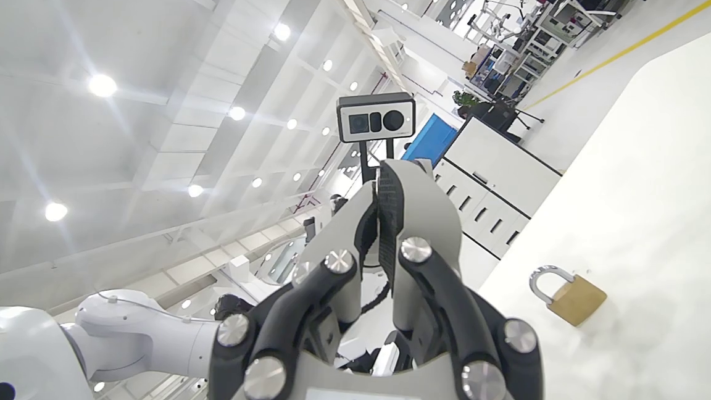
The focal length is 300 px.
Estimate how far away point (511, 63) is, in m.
5.917
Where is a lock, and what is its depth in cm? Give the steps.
Pixel: (577, 302)
Endpoints: (552, 311), (577, 274)
Span in pixels = sqrt((577 - 552)^2 + (311 - 274)^2) = 45 px
True span ≈ 4.4 cm
Depth = focal length * true span / span in pixels = 300 * 4.4 / 45 = 29.3 cm
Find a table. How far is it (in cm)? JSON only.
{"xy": [674, 147], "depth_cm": 29.2}
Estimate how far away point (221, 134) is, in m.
4.566
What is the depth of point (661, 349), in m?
0.187
